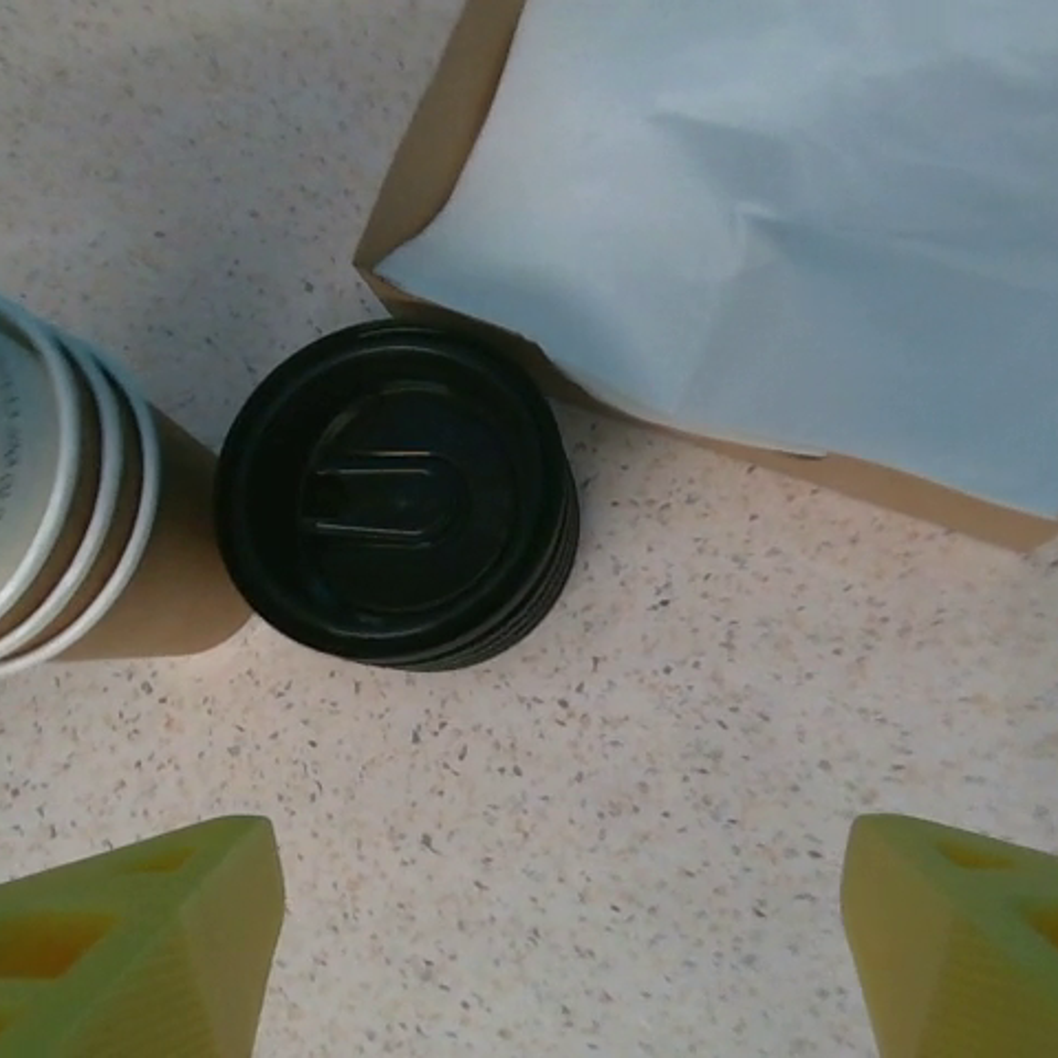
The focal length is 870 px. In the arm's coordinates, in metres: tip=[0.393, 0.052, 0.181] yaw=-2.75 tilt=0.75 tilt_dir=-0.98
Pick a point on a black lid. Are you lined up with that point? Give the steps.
Black lid: pixel (400, 501)
Where the gripper would land, going straight down: (663, 806)
Offset right in the image ~ -0.065 m
Offset up in the image ~ 0.081 m
Image right, in the arm's axes = (cos(yaw), sin(yaw)) = (cos(-2.75), sin(-2.75)) = (-0.924, -0.382)
Image up, in the arm's axes = (-sin(yaw), cos(yaw)) = (0.382, -0.924)
Move = offset right * image right + offset up * image up = -0.065 * (-0.924, -0.382) + 0.081 * (0.382, -0.924) = (0.091, -0.050) m
New position = tip + move = (0.393, 0.052) + (0.091, -0.050) = (0.484, 0.002) m
Distance to move = sqrt(0.091**2 + (-0.050)**2) = 0.104 m
Lined up (within 0.02 m)? 0.104 >= 0.02, so no
